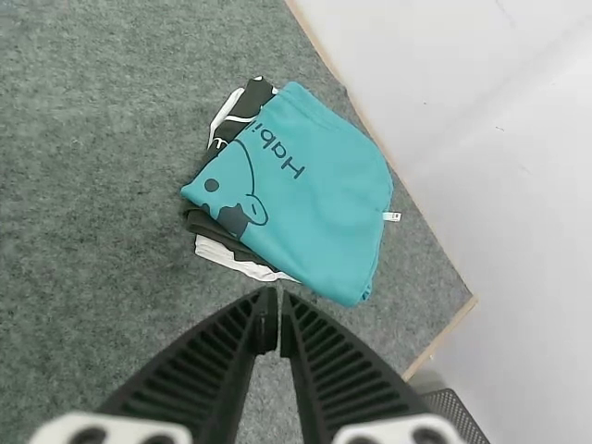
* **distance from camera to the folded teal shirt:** 31.7 cm
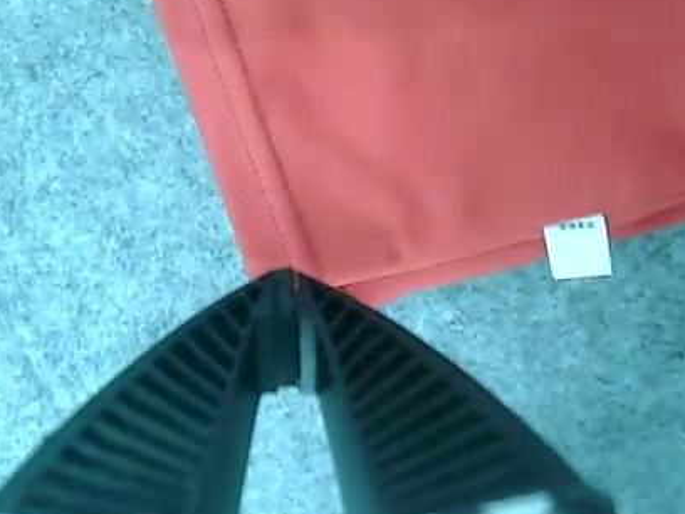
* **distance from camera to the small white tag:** 19.4 cm
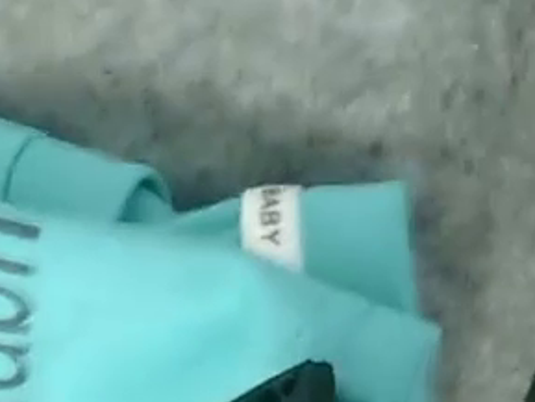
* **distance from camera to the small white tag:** 14.2 cm
